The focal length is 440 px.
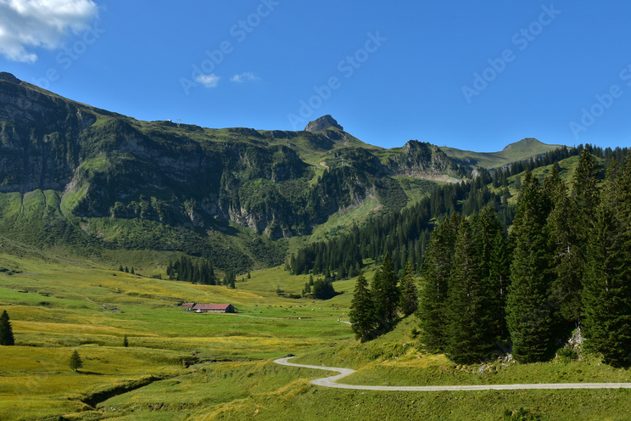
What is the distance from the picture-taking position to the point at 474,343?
55169 millimetres

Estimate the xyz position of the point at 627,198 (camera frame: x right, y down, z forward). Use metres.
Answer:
(38.16, -1.46, 58.42)

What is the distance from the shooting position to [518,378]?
47.1 meters

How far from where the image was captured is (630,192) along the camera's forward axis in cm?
5836

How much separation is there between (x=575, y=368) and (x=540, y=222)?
29.8 meters

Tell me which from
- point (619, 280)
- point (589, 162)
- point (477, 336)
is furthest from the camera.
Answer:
point (589, 162)

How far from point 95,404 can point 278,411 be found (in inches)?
1477

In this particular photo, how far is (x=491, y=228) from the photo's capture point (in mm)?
71513

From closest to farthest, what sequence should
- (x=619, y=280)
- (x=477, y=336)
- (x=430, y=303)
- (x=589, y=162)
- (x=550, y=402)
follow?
(x=550, y=402) < (x=619, y=280) < (x=477, y=336) < (x=430, y=303) < (x=589, y=162)

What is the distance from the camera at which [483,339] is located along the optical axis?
182ft

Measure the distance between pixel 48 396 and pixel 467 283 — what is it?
66.0m

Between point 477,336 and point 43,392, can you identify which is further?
point 43,392

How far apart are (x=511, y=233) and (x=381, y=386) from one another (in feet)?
109

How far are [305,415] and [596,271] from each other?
33.6 meters

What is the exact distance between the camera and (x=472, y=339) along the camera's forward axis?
54545mm

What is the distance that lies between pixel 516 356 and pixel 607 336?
10.2 metres

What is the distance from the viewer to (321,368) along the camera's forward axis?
72.7m

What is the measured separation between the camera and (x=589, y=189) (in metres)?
72.8

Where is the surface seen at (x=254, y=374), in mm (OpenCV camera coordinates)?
(-11145, 29319, 78321)

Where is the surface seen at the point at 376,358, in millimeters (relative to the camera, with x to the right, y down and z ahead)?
(9368, 23474, 71196)

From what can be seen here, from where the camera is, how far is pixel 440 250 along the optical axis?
252ft

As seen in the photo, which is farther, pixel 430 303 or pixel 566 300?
pixel 430 303

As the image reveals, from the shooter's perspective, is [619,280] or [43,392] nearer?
[619,280]
